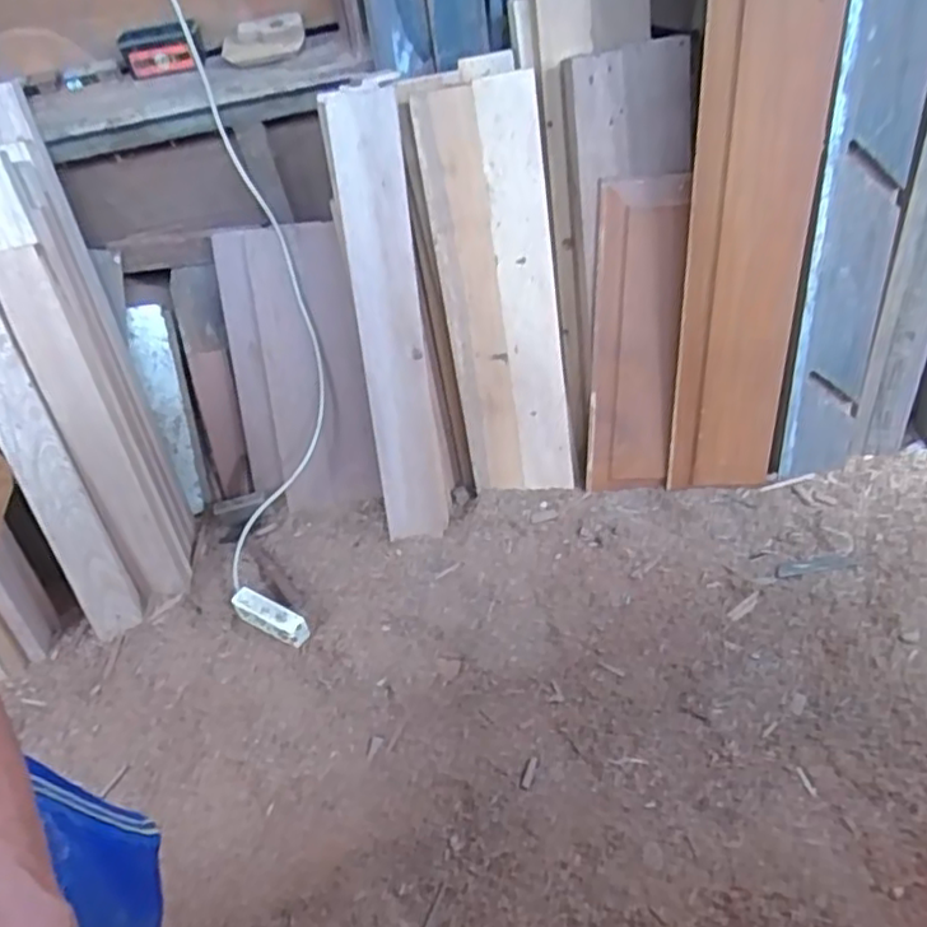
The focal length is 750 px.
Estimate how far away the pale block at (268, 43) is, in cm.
124.5
